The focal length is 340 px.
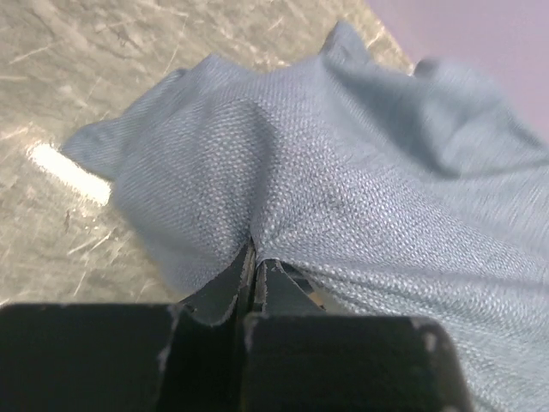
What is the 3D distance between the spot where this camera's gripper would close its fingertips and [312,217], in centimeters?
2.7

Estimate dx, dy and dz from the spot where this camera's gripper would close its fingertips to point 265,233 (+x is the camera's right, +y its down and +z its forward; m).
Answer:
(0.003, -0.007, -0.006)

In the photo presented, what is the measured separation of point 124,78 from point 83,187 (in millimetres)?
103

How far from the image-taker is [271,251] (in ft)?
0.458

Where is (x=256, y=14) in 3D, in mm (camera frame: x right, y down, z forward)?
(-18, -212, 365)

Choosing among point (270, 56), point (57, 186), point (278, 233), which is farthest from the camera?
point (270, 56)

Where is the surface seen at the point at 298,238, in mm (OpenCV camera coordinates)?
(11, 13, 148)

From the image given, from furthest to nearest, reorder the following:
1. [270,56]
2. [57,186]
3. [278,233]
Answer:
[270,56] → [57,186] → [278,233]

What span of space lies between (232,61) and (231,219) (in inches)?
9.67

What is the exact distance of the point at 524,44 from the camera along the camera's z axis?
0.396 m

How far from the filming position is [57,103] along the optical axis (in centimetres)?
27.0

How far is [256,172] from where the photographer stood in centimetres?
15.8

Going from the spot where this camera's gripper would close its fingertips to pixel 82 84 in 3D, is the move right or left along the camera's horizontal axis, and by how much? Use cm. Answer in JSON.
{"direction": "left", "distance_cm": 15.4}

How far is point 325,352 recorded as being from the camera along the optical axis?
31mm

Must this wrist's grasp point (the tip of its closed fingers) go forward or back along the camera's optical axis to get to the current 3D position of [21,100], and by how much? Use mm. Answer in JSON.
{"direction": "forward", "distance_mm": 109}

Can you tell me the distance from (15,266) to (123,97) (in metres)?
0.161

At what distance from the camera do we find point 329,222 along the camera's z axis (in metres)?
0.153

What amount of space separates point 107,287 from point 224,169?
184 millimetres

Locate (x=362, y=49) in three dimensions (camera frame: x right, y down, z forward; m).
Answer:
(0.112, -0.200, 0.420)

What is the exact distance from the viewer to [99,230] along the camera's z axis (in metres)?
0.278

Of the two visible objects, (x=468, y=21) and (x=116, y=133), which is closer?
(x=116, y=133)

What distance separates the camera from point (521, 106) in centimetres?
45.9

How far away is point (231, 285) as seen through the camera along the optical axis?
9.4 centimetres

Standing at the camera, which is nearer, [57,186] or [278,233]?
[278,233]

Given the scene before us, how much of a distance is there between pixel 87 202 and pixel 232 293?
0.238 m

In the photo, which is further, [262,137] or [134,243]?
[134,243]

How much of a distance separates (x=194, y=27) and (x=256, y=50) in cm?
6.9
